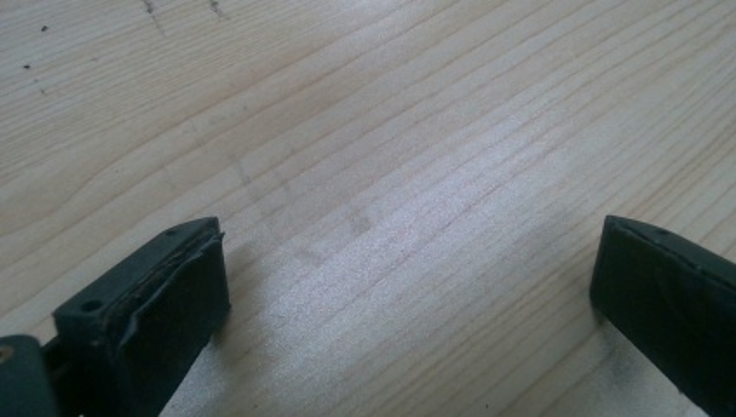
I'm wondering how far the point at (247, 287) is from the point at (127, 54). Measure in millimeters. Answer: Roughly 95 mm in a straight line.
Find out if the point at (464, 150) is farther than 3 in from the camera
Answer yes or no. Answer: Yes.
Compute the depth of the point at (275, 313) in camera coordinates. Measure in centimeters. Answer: The camera is 9.8 cm from the point at (275, 313).
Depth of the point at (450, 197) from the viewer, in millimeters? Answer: 110 mm, roughly.
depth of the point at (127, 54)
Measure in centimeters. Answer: Close to 13.0 cm.
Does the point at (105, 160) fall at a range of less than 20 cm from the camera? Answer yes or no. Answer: Yes.
